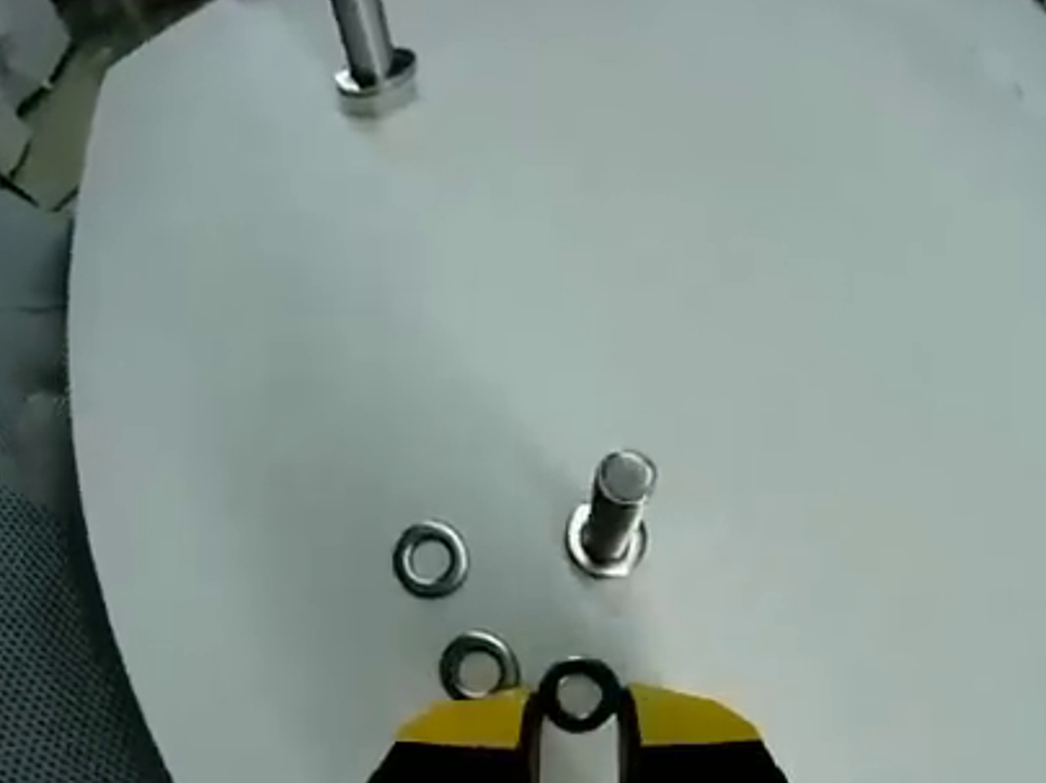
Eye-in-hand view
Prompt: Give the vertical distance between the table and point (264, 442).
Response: 0 mm

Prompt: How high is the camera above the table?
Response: 137 mm

